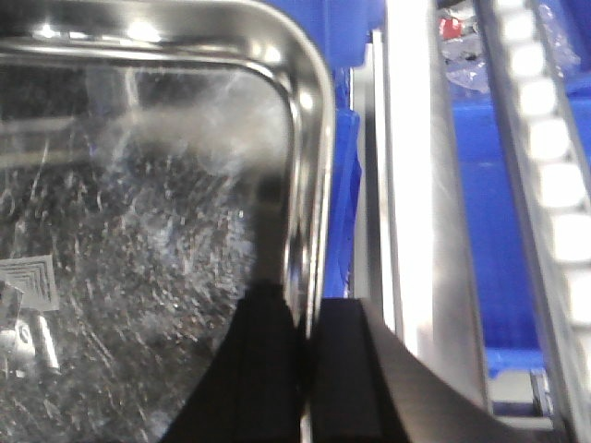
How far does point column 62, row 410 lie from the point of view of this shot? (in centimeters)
15.3 centimeters or so.
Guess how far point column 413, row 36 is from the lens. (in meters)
Around 0.292 meters.
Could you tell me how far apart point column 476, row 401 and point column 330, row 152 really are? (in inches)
They're about 5.2 inches apart.
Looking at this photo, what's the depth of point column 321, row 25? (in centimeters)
29.3 centimeters, roughly.
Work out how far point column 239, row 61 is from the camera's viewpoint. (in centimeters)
It's 15.9 centimeters away.
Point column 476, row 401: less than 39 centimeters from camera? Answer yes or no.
yes
